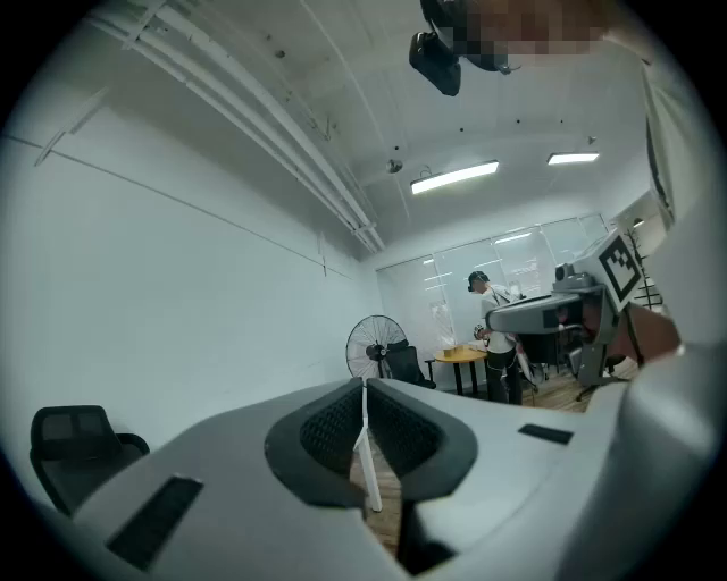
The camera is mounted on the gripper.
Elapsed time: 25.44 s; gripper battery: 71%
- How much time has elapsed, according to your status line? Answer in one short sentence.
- The elapsed time is 25.44 s.
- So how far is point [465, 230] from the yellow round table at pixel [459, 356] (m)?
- 2.09 meters.
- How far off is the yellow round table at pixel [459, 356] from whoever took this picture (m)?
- 1.79 meters.
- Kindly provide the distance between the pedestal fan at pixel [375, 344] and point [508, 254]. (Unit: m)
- 2.59 meters.
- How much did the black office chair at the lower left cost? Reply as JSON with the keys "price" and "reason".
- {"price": null, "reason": "The photo doesn't show what the chair cost, so I can't tell."}
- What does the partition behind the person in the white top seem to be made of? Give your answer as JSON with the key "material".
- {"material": "glass"}
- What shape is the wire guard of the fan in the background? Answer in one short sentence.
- The fan's guard is round.
